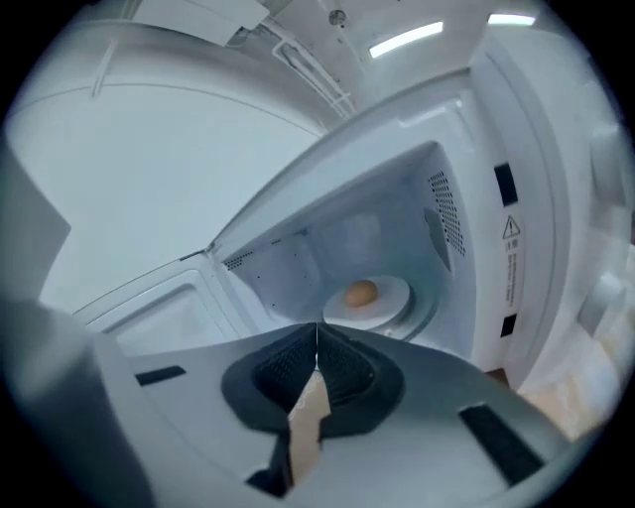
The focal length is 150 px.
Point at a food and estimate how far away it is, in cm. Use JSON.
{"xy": [360, 293], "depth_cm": 22.5}
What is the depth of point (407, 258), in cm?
30.8
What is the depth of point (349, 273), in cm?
38.7
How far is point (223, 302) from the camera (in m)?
0.204
